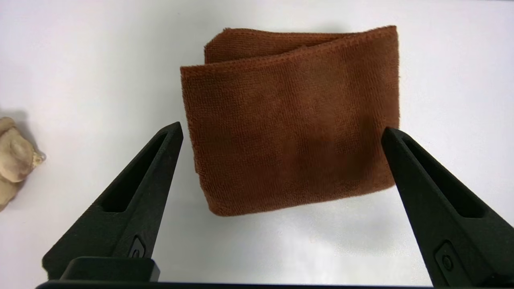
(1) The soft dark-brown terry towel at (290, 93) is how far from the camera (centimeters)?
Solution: About 13.8 cm.
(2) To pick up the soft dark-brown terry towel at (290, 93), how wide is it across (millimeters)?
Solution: Around 114 mm across.
